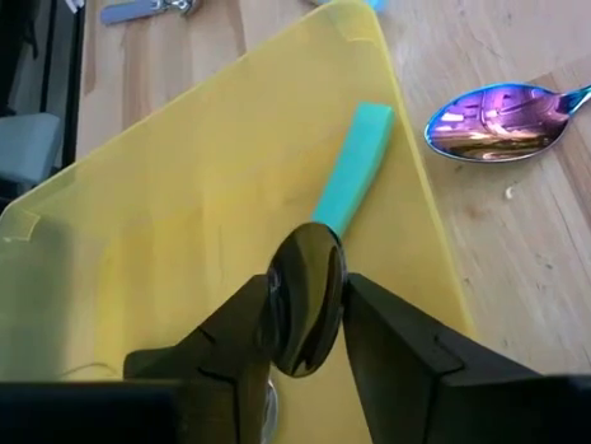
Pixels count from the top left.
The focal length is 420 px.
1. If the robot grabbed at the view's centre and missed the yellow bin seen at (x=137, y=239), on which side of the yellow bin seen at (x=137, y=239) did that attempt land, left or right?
Right
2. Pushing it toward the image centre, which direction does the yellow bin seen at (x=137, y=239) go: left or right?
Right
